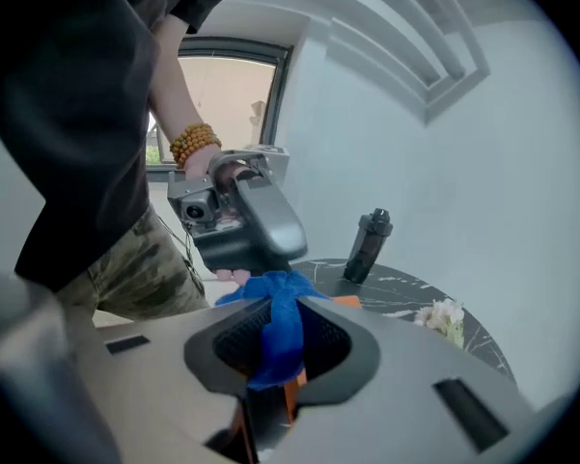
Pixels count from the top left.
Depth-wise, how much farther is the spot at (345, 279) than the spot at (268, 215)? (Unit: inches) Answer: Approximately 12.2 in
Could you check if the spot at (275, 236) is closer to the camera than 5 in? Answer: Yes
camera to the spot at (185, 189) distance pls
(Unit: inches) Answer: Approximately 5.0 in
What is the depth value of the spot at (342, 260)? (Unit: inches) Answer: Approximately 19.7 in
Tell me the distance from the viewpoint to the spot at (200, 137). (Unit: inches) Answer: Approximately 6.5 in
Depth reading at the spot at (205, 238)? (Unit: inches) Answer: Approximately 5.5 in
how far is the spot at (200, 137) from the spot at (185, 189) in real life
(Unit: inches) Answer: Approximately 4.0 in
